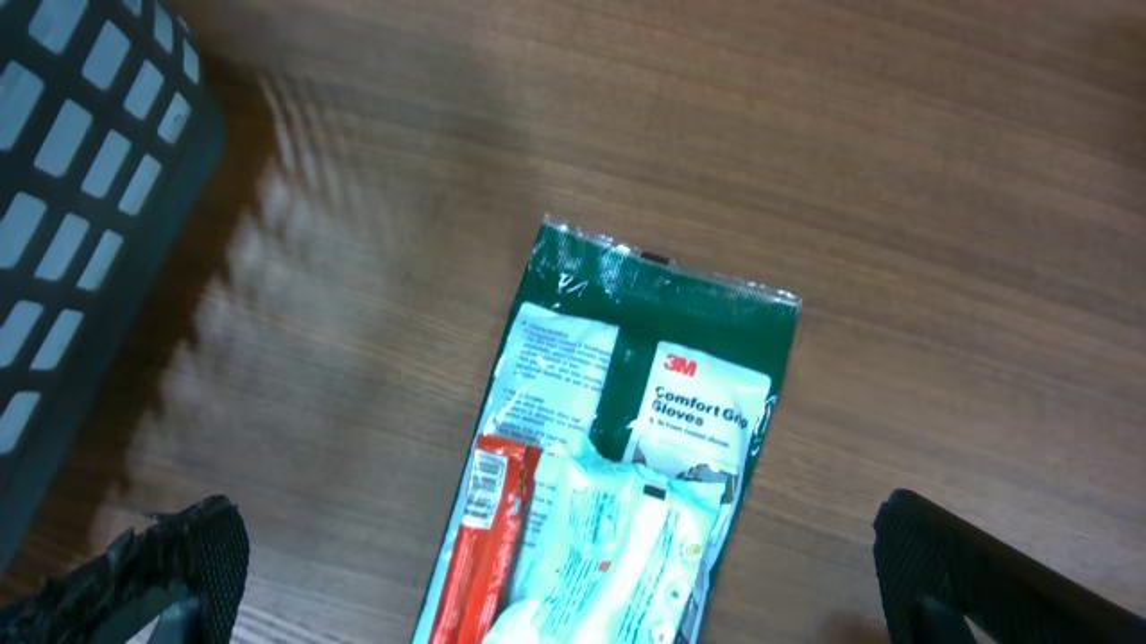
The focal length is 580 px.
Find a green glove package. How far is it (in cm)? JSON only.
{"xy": [638, 376], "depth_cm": 29.4}
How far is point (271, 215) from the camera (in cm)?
30.7
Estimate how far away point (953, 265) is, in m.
0.315
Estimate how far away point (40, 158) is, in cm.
20.0
